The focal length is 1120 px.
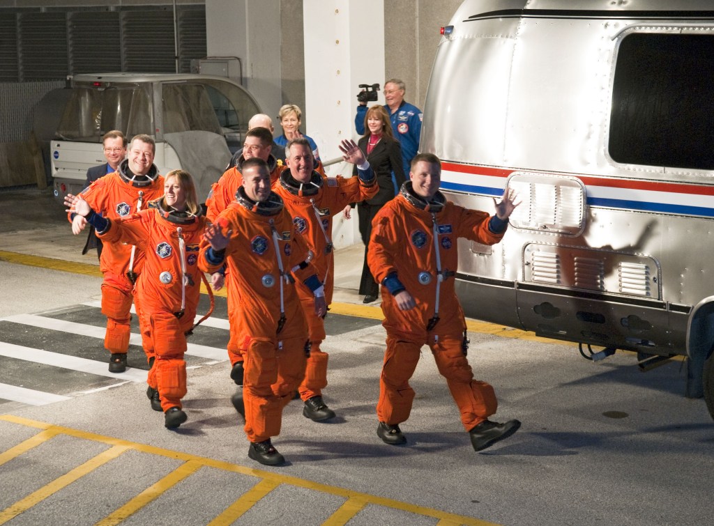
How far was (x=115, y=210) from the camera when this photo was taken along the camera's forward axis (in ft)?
28.1

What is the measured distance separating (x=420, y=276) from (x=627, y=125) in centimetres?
156

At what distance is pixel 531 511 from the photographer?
232 inches

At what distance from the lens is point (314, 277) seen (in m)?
6.84

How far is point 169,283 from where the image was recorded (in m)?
7.42

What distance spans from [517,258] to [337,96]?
6.03 metres

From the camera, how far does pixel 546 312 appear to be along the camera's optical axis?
7211 mm

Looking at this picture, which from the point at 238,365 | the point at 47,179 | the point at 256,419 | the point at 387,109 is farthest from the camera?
the point at 47,179

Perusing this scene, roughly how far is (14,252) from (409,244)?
27.4 feet

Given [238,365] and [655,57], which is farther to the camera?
[238,365]

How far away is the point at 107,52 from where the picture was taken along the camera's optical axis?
2256 cm

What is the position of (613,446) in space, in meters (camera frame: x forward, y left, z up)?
(6.92, -1.59, -1.14)

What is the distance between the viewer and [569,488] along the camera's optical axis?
6.21 m

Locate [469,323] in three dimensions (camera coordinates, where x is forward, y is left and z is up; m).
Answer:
(10.12, -1.02, -0.55)

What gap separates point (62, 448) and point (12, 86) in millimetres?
14507

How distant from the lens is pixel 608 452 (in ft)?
22.4

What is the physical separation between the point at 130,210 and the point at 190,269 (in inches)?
50.3

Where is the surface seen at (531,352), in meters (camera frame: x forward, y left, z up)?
(9.14, -1.43, -0.73)

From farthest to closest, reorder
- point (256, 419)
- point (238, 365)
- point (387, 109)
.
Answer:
point (387, 109)
point (238, 365)
point (256, 419)

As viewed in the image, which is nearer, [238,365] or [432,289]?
[432,289]

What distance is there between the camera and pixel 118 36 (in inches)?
882

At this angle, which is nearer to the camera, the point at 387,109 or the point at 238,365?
the point at 238,365

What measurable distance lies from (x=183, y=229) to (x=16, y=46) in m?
18.3
